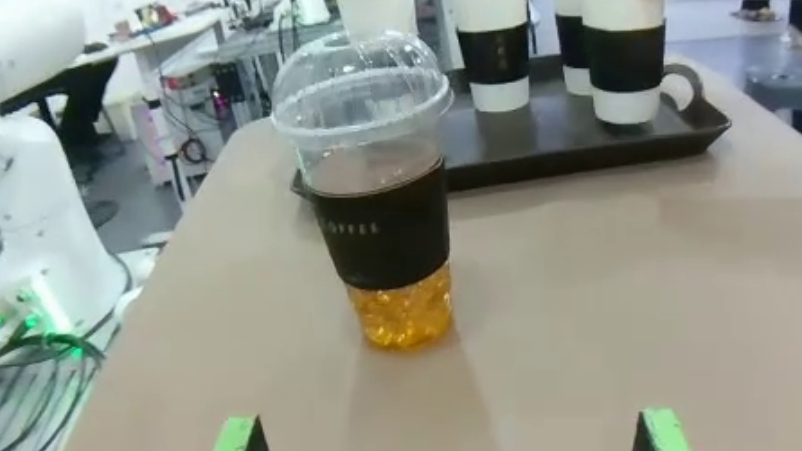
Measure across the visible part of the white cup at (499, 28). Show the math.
Physical span ≈ 7.0 cm
Edge pixels: (459, 35), (527, 24)
Span in pixels = √((527 - 459)² + (35 - 24)²) = 69 px
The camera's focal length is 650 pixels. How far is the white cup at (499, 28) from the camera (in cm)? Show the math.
Distance = focal length × physical span / span in pixels = 650 × 7.0 / 69 = 65.9 cm
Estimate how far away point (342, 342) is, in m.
0.393
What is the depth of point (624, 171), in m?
0.540
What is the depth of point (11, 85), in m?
0.568
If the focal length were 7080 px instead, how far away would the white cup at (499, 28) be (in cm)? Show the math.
Distance = focal length × physical span / span in pixels = 7080 × 7.0 / 69 = 718.3 cm
